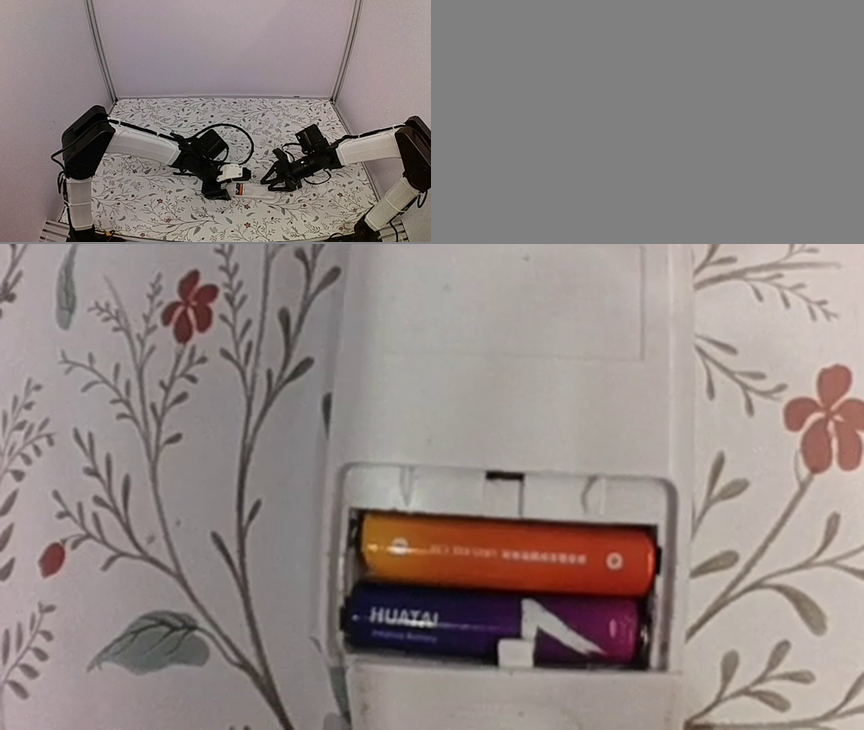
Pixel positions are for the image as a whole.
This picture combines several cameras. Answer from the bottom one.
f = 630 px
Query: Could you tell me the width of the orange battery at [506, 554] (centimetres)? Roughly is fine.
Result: 1 centimetre.
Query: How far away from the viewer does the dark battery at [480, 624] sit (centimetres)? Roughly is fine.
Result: 9 centimetres.
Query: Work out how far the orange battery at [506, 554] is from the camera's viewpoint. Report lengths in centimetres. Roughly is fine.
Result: 9 centimetres.
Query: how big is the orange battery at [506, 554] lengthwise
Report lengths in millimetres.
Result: 42 millimetres.
